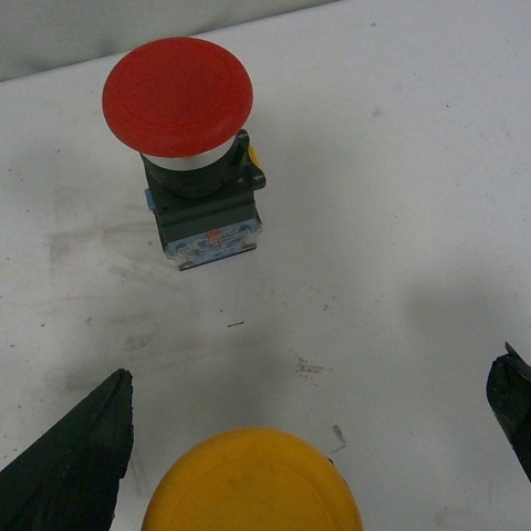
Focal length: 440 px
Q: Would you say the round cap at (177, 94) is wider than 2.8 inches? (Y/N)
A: N
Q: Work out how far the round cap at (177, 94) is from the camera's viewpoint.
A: 11.1 centimetres
